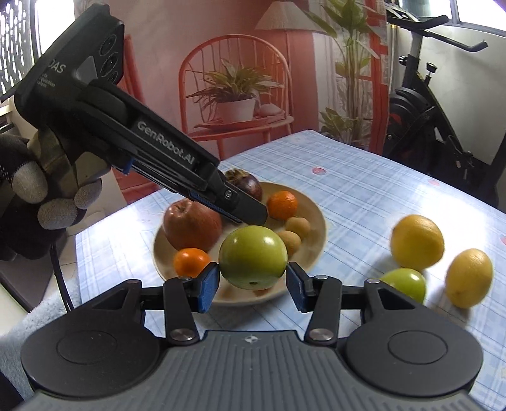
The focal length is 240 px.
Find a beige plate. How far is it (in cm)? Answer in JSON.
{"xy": [164, 254], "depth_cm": 24.9}
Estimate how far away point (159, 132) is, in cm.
10.0
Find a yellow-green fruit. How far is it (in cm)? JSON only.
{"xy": [417, 243], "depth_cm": 17.8}
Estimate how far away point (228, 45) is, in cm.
67.9
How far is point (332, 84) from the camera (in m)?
0.836
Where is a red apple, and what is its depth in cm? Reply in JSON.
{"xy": [190, 224], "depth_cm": 23.3}
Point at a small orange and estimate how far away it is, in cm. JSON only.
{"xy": [188, 261], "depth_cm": 21.2}
